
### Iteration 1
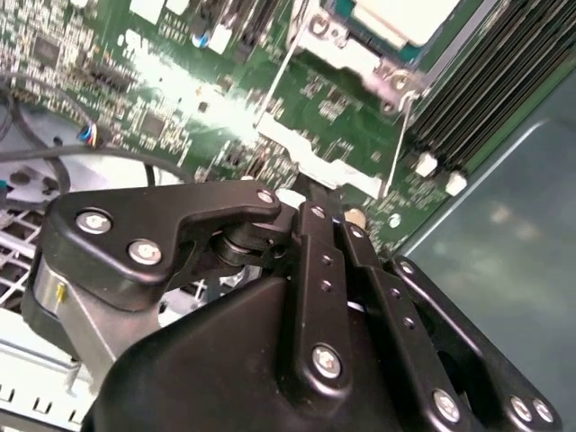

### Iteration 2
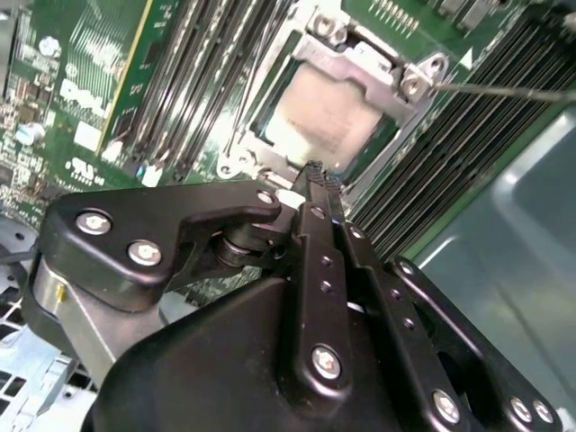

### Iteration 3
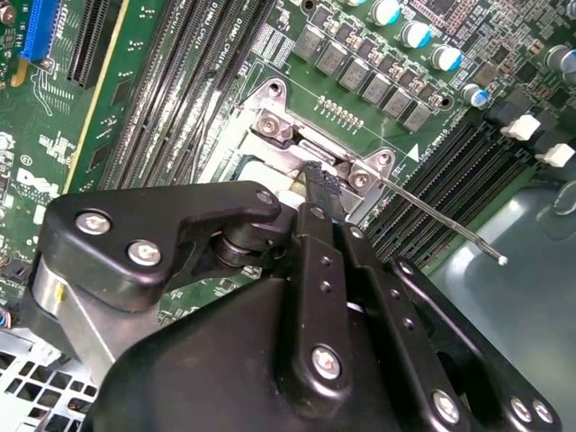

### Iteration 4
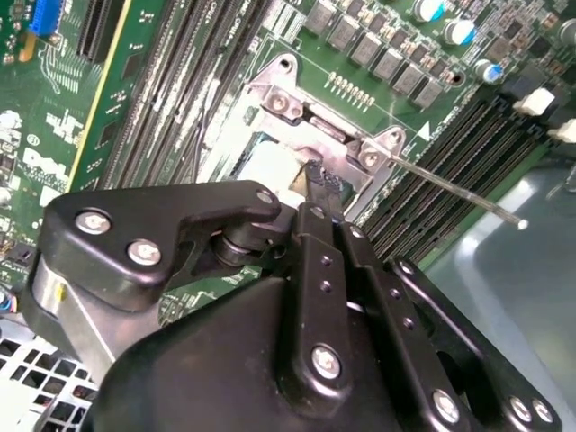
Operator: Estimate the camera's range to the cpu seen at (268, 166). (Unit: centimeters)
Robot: 15.7
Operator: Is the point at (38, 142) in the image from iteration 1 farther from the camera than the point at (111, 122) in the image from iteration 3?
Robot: yes
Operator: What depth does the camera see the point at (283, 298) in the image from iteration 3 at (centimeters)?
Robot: 8.3
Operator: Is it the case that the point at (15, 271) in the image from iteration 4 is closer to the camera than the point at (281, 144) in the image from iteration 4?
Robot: no
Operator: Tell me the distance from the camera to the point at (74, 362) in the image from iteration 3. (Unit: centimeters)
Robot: 25.7
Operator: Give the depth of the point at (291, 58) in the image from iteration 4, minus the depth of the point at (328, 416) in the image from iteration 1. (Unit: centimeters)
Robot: 7.9
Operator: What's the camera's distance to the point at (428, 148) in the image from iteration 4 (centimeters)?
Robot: 15.8
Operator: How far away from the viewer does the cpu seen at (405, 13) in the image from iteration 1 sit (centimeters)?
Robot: 15.2
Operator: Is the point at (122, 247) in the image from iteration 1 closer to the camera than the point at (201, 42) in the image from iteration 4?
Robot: yes
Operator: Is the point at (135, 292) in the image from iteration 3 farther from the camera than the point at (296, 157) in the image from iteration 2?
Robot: no
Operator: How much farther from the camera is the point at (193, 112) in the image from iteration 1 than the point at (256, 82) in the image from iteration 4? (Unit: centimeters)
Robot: 4.2
